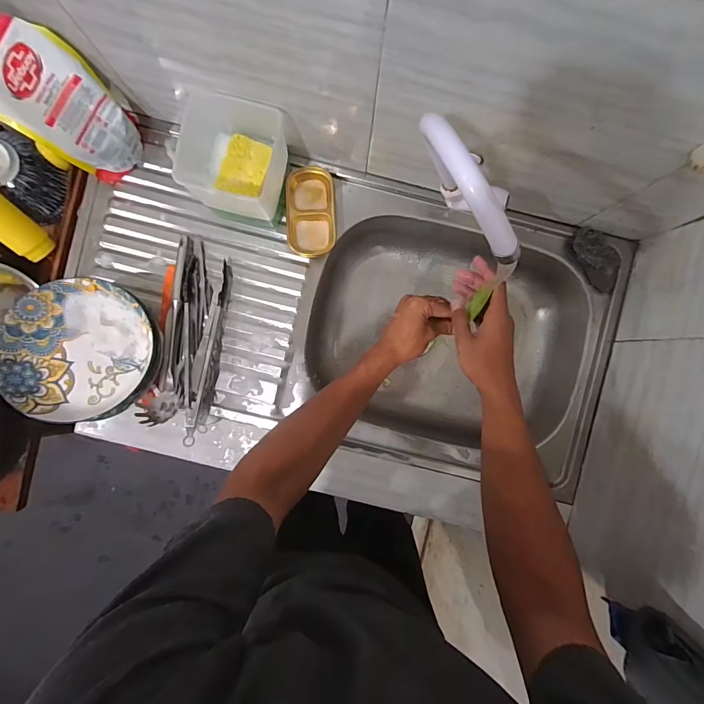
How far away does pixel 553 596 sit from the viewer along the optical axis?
36.4 centimetres

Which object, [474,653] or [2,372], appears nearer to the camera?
[2,372]

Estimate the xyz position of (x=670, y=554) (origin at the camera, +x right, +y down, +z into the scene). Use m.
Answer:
(0.418, 0.265, 0.482)

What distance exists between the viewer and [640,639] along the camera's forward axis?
0.438 m

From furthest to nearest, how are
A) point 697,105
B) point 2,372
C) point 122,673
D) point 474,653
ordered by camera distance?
point 474,653 > point 2,372 > point 697,105 > point 122,673

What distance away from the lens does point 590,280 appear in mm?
675

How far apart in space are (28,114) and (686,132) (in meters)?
0.852

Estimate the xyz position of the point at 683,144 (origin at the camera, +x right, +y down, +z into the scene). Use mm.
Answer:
(382, -239, 424)

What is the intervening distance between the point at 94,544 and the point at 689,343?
72.62 inches

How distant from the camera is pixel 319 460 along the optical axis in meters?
0.465

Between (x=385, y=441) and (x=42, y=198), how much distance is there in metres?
0.739

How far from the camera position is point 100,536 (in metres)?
1.401

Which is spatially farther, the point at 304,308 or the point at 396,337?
the point at 304,308

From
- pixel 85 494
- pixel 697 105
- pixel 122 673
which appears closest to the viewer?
pixel 122 673

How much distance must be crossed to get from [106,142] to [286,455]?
0.580 m

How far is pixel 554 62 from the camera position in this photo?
1.197ft

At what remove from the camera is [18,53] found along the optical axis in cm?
49.2

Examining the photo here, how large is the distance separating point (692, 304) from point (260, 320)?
0.675 meters

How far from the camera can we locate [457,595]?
3.417 feet

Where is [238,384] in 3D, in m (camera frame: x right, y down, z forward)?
(-0.205, 0.060, 0.667)

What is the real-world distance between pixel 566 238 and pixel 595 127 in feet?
0.954

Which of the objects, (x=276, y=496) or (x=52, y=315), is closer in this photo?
(x=276, y=496)

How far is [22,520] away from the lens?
1361 millimetres
